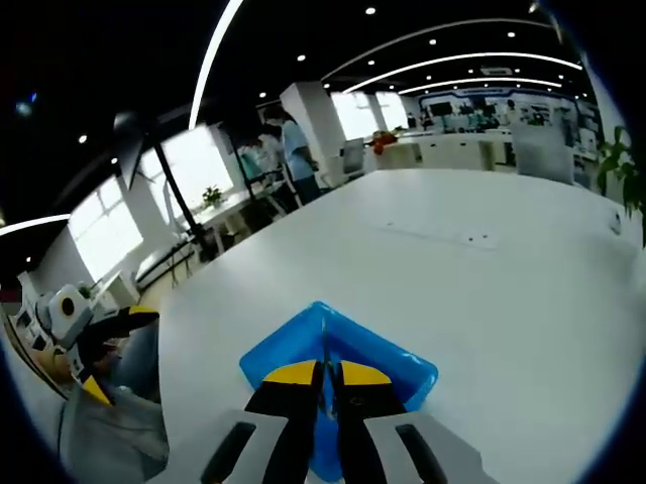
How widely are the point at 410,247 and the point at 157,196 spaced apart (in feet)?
14.46

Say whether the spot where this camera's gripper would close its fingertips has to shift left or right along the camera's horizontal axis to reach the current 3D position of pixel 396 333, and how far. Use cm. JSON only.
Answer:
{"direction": "right", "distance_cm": 8.1}

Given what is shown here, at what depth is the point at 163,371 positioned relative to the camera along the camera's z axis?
0.27 metres

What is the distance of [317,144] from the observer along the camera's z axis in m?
3.48

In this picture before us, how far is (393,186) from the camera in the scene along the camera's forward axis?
74.0 centimetres

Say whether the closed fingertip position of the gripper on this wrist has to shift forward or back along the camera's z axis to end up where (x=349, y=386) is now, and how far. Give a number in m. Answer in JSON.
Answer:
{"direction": "back", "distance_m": 0.051}

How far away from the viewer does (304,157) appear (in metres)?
1.81

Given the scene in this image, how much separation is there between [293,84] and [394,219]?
12.886ft

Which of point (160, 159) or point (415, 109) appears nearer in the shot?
point (160, 159)

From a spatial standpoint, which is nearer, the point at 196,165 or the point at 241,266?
the point at 241,266

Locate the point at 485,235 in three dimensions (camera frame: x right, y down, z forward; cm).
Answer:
(30.4, -4.4, 32.4)

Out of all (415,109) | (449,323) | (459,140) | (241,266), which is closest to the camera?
(449,323)

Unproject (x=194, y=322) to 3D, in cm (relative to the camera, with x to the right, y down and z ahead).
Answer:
(-28.7, 14.0, 38.9)

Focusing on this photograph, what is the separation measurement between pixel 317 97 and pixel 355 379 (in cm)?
434.6

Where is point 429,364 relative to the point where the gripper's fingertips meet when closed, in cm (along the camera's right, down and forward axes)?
(7.8, 2.2, 1.4)

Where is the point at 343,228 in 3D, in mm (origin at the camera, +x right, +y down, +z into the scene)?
(46, -77, 544)

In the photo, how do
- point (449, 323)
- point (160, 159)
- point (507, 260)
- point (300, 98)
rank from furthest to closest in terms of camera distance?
1. point (300, 98)
2. point (160, 159)
3. point (507, 260)
4. point (449, 323)

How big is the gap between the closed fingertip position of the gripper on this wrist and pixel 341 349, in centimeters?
12.2

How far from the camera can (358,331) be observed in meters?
0.20

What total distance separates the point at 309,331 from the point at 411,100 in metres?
7.38

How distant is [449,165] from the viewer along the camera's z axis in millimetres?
1951

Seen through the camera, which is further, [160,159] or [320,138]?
[320,138]

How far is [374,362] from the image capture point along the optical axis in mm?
202

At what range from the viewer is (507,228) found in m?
0.31

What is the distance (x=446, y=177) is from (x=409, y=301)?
2.056ft

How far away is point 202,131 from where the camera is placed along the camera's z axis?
3.15 m

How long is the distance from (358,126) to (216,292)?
211.00 inches
